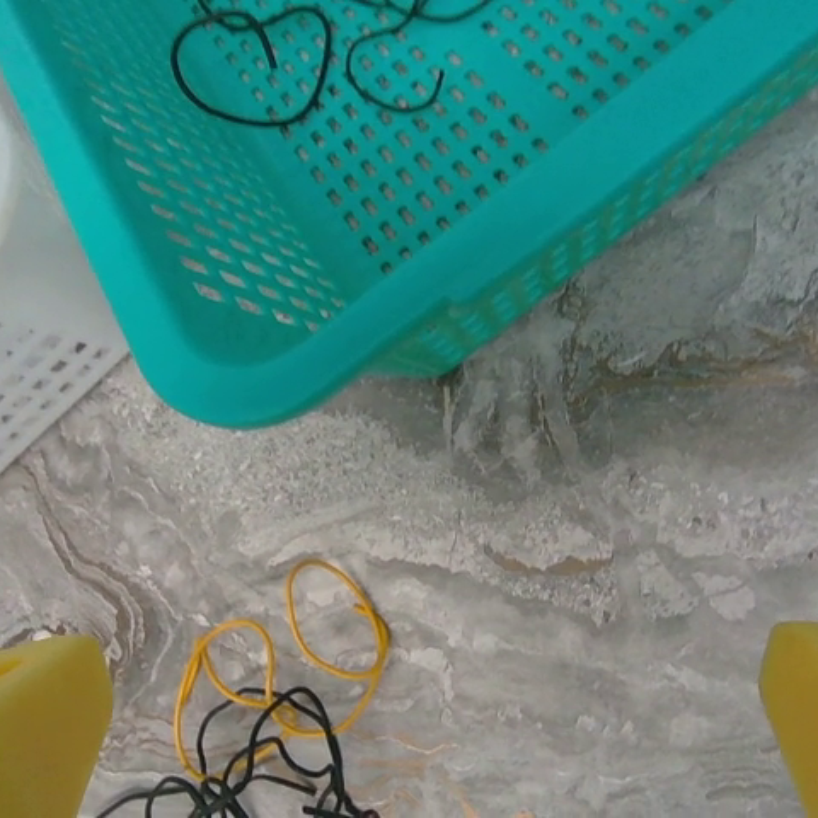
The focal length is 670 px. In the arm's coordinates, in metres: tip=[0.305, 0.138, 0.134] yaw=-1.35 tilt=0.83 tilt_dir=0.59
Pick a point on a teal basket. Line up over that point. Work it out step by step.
Teal basket: at (273, 263)
Spot straight below the gripper: (581, 642)
Gap right in the image: about -0.078 m
Gap up in the image: about 0.116 m
Image right, in the arm's axes = (cos(yaw), sin(yaw)) = (cos(-1.35), sin(-1.35)) = (0.219, -0.976)
Image up, in the arm's axes = (-sin(yaw), cos(yaw)) = (0.976, 0.219)
Move = gap right * image right + gap up * image up = -0.078 * (0.219, -0.976) + 0.116 * (0.976, 0.219) = (0.096, 0.102) m
Target = tip + move = (0.305, 0.138) + (0.096, 0.102) = (0.401, 0.240) m
Distance to move = sqrt(0.096^2 + 0.102^2) = 0.140 m
Lined up before the move (within 0.02 m)? 0.140 >= 0.02, so no
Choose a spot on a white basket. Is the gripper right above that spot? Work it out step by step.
White basket: at (0, 333)
Spot straight below the gripper: (581, 642)
Gap right in the image: about -0.167 m
Gap up in the image: about 0.098 m
Image right, in the arm's axes = (cos(yaw), sin(yaw)) = (cos(-1.35), sin(-1.35)) = (0.219, -0.976)
Image up, in the arm's axes = (-sin(yaw), cos(yaw)) = (0.976, 0.219)
Move = gap right * image right + gap up * image up = -0.167 * (0.219, -0.976) + 0.098 * (0.976, 0.219) = (0.059, 0.184) m
Target = tip + move = (0.305, 0.138) + (0.059, 0.184) = (0.364, 0.322) m
Distance to move = sqrt(0.059^2 + 0.184^2) = 0.193 m
Lined up (within 0.02 m)? 0.193 >= 0.02, so no
